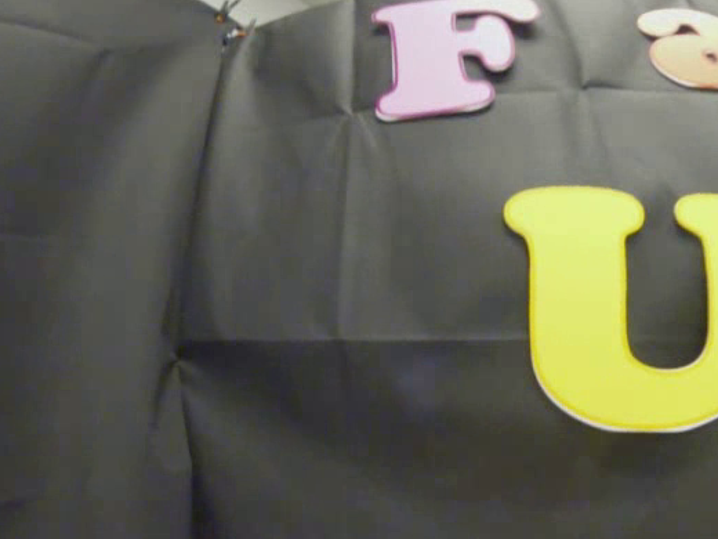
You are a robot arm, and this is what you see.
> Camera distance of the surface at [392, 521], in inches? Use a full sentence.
Relative to the camera, the surface at [392, 521] sits at a depth of 19.8in.
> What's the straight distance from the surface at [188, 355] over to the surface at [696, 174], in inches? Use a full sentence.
In the real scene, the surface at [188, 355] and the surface at [696, 174] are separated by 32.9in, point to point.
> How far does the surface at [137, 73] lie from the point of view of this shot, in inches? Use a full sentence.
The image puts the surface at [137, 73] at a depth of 26.9in.
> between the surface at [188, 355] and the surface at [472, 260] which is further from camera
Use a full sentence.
When the surface at [188, 355] and the surface at [472, 260] are compared by camera distance, the farther is the surface at [188, 355].
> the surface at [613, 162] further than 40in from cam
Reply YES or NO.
NO
